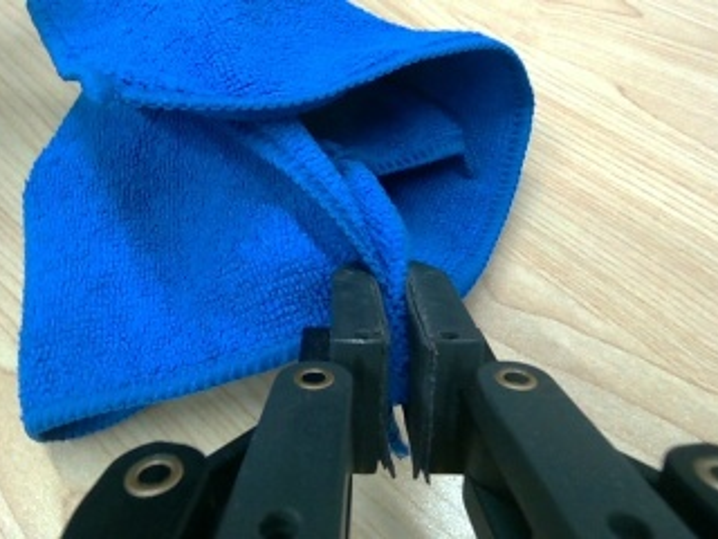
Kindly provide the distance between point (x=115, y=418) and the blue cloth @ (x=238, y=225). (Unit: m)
0.065 metres

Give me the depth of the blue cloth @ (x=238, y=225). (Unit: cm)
10.8 centimetres

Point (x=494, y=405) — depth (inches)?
2.5 inches

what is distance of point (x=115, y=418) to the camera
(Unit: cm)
12.7 centimetres

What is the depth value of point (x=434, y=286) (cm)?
9.1 centimetres

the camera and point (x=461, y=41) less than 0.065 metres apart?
Nope

